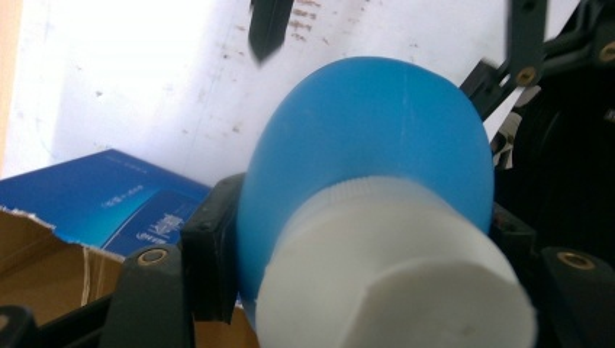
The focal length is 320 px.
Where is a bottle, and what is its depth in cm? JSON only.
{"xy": [372, 264], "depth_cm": 5.4}
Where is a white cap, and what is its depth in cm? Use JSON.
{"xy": [389, 277], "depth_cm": 5.2}
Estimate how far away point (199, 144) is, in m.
0.355
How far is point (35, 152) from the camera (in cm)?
37.0
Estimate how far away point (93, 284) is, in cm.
23.2
